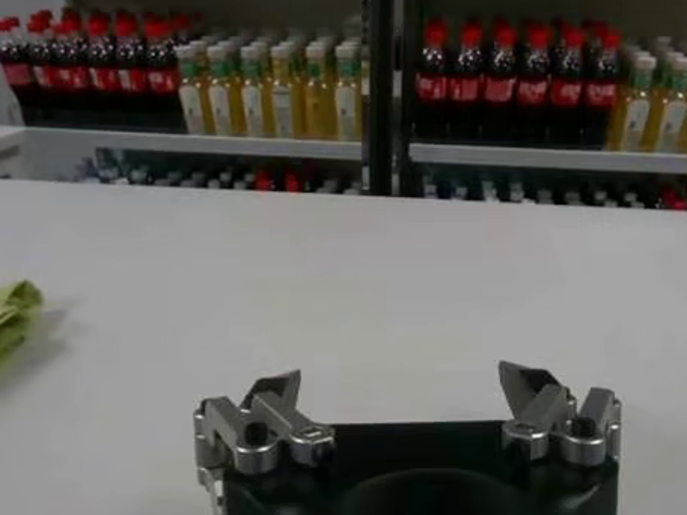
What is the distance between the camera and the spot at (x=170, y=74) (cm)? Around 117.2 cm.
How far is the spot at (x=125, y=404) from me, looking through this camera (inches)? Looks like 13.7 in.
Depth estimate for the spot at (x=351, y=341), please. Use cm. The spot at (x=351, y=341) sits about 39.8 cm away.
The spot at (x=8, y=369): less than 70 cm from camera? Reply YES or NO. YES.
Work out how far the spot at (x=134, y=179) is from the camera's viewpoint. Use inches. I'd say 53.1 in.
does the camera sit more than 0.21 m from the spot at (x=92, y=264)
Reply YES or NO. YES.
